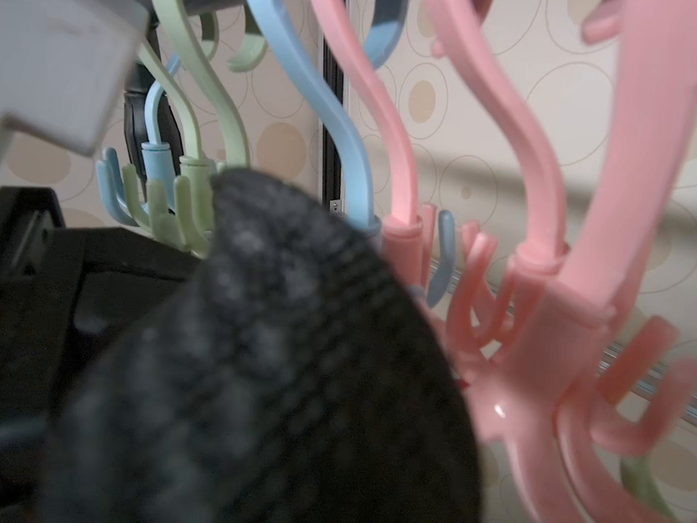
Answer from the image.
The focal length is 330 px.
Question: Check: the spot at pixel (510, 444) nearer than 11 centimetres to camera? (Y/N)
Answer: Y

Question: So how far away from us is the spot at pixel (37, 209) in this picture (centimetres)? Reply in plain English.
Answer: From where the picture was taken, the spot at pixel (37, 209) is about 13.2 centimetres away.

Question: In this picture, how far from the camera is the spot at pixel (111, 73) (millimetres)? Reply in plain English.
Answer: From where the picture was taken, the spot at pixel (111, 73) is about 66 millimetres away.

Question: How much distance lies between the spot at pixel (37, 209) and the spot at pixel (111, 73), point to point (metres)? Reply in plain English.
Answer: Measured point to point, the spot at pixel (37, 209) and the spot at pixel (111, 73) are 0.096 metres apart.

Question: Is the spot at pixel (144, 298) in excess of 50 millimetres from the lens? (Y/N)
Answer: Y

